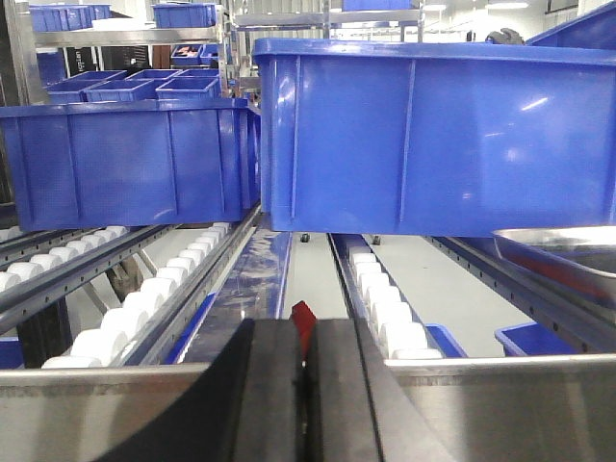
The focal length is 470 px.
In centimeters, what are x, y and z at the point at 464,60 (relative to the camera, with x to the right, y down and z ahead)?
(14.8, -13.2, 42.3)

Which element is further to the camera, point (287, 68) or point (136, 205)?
point (136, 205)

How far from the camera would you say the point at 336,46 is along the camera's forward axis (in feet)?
1.359

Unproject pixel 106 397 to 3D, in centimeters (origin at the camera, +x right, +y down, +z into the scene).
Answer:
(-7.5, 7.4, 19.1)

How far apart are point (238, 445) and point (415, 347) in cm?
22.7

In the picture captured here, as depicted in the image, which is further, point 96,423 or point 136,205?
point 136,205

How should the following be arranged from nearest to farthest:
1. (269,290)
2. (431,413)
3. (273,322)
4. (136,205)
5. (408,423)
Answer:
(408,423) → (273,322) → (431,413) → (269,290) → (136,205)

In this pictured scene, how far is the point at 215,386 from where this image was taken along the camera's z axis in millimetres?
80

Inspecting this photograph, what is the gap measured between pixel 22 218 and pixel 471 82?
23.84 inches

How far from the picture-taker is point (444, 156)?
45.3 centimetres

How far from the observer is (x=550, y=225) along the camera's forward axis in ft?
1.513

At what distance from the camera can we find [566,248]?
0.400 meters

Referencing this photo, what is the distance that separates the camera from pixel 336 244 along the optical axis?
566 mm

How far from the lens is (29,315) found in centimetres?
42.7

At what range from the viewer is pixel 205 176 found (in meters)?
0.686

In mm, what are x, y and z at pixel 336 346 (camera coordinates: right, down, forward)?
(8, 27, 93)

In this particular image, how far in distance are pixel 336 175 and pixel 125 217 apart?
1.200 ft

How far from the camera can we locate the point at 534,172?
0.458 m

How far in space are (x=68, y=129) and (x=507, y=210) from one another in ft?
1.800

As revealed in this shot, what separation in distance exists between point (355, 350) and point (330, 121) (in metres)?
0.366

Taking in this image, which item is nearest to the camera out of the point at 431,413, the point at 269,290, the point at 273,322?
the point at 273,322

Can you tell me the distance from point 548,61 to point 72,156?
0.585 metres

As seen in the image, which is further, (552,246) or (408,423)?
(552,246)
